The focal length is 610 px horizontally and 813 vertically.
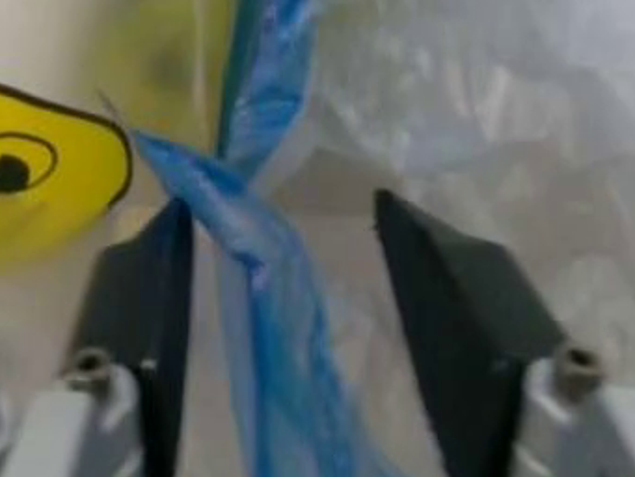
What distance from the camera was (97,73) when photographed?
0.661ft

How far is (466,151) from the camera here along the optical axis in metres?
0.21

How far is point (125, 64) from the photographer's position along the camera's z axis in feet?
0.66

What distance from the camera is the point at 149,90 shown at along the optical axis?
20.7 centimetres

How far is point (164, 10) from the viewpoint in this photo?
0.20 metres

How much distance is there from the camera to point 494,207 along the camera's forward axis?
211 millimetres

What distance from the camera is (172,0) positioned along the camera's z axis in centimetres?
19.4

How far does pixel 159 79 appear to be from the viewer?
0.674 ft
